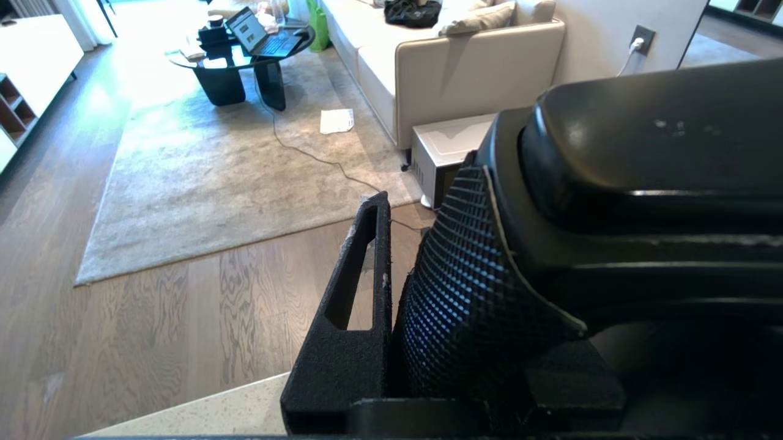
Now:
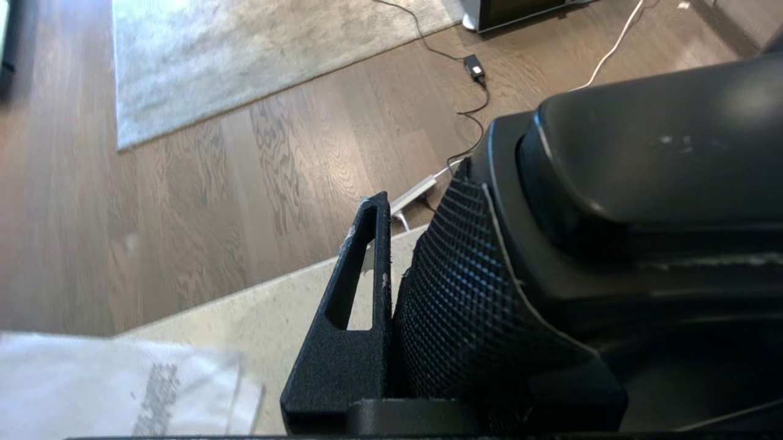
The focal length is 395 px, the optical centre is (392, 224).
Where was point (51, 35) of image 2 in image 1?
[46, 178]
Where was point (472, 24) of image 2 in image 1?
[428, 203]
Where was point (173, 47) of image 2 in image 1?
[160, 197]
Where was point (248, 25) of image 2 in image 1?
[233, 186]
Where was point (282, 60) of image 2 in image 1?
[259, 217]
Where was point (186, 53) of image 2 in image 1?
[171, 203]
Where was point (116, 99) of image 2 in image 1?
[89, 237]
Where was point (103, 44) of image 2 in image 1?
[93, 189]
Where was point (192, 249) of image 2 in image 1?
[123, 394]
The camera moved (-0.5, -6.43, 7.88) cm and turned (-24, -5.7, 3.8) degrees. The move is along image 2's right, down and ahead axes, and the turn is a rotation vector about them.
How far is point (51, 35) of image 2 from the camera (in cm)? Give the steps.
In image 1: (46, 178)
Lens distortion: small
Without the rotation = (46, 178) rotated by (24, 5.7, -3.8) degrees = (63, 27)
Shift in x = 63 − 51 = 12 px
Pixels from centre = 63 − 392 = -329 px
Depth = (focal length × move right − pixels from centre × move ahead) ÷ shift = (395 × (-0.5) − (-329) × 7.88) ÷ 12 = (-197.5 − (-2592.52)) ÷ 12 = 2395.02 ÷ 12 = 199.6 cm
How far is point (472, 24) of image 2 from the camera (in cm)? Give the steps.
In image 1: (428, 203)
Lens distortion: small
Without the rotation = (428, 203) rotated by (24, 5.7, -3.8) degrees = (468, 16)
Shift in y = 16 − 24 = -8 px, too small to triangulate
Depth by eye ≈ 149.6 cm
